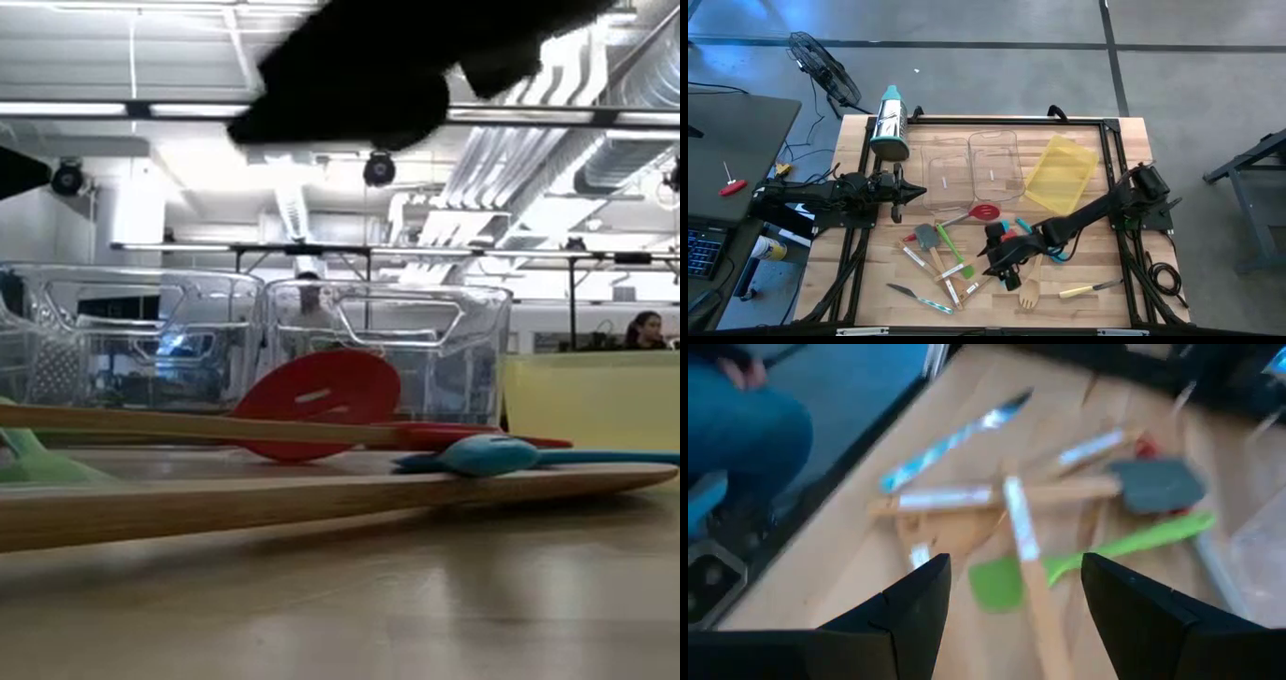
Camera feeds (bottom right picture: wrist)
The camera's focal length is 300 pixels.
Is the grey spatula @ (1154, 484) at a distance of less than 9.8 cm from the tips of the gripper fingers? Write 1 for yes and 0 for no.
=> 0
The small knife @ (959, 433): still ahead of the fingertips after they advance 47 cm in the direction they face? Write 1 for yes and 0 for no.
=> 0
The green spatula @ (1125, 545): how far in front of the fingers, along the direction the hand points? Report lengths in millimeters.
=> 124
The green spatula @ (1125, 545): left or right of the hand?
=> right
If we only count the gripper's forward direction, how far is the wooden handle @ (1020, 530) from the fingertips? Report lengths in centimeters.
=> 11.8
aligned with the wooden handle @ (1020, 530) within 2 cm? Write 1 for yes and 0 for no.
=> 0
